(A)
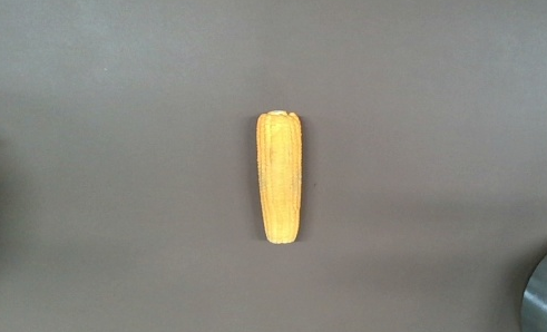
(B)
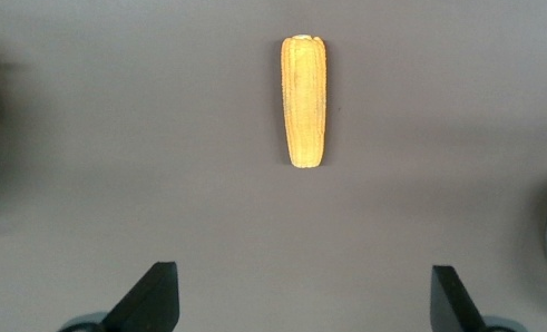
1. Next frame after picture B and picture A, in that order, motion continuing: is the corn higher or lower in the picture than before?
lower
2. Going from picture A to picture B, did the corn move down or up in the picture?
up
